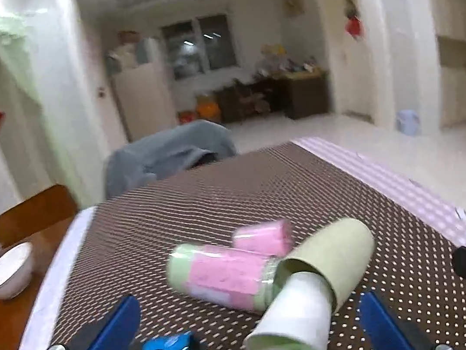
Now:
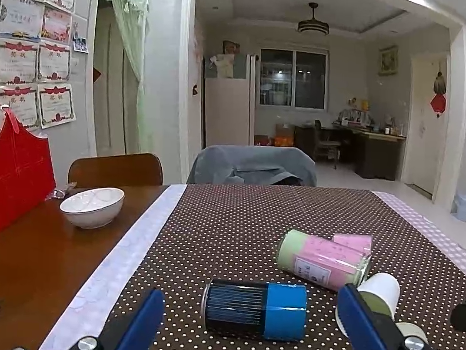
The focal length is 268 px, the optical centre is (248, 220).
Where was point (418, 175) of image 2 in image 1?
[352, 101]
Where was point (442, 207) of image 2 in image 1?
[385, 127]
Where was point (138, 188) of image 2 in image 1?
[53, 227]
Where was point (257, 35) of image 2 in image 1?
[151, 16]
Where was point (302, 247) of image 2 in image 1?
[191, 271]
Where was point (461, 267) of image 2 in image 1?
[417, 213]
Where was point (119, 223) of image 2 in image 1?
[37, 279]
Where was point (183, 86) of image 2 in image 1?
[86, 94]
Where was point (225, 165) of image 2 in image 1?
[136, 165]
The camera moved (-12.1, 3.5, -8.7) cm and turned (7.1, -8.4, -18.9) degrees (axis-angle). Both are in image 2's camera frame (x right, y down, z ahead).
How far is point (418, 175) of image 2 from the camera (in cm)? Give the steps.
Same point in image 1: (352, 101)
Lens distortion: too large to triangulate
Depth by eye ≈ 353.7 cm
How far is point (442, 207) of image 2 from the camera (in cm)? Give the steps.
Same point in image 1: (385, 127)
Lens distortion: too large to triangulate
Depth by eye ≈ 273.8 cm
